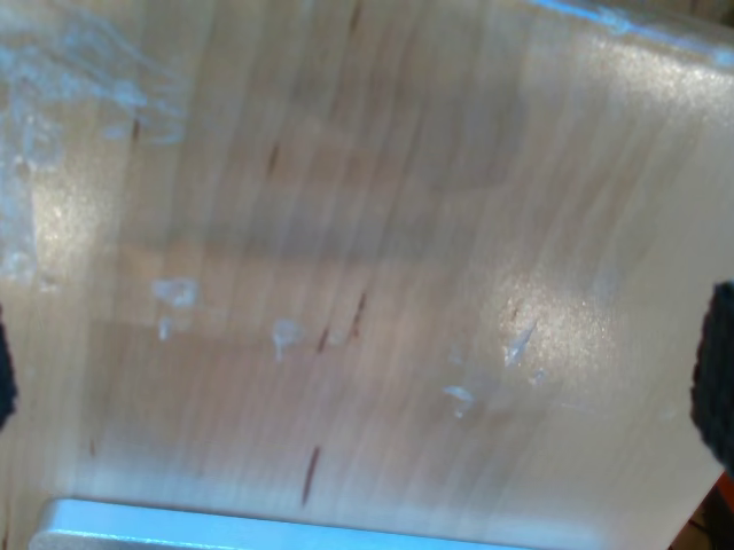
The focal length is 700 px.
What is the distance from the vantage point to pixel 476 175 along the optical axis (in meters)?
0.10

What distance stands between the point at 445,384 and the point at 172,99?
64 millimetres

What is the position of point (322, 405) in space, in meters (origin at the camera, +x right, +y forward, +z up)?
(-0.009, 0.121, -0.023)

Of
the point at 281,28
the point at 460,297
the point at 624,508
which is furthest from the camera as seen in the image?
the point at 624,508

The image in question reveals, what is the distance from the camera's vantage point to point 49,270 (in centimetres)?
10.4

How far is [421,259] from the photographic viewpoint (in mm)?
108

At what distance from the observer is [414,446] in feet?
0.42

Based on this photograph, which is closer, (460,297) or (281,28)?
(281,28)

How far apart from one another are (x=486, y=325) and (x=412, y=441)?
2.7 cm

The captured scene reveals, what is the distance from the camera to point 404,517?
0.14 m

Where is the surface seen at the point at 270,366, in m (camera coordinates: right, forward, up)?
(-0.017, 0.115, -0.016)

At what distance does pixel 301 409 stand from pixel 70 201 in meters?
0.05

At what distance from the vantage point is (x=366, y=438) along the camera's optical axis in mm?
125

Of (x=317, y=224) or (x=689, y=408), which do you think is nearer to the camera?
(x=317, y=224)

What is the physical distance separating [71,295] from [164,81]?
0.04 meters

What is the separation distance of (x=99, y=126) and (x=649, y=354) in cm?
9.5

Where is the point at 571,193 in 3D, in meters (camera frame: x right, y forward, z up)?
(0.029, 0.104, 0.012)

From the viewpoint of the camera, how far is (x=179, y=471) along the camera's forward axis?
126mm

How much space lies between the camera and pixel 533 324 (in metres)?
0.12

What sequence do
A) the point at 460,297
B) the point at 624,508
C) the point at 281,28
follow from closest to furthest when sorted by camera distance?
the point at 281,28 → the point at 460,297 → the point at 624,508

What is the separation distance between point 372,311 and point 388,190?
0.069ft

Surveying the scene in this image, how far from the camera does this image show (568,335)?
0.12m
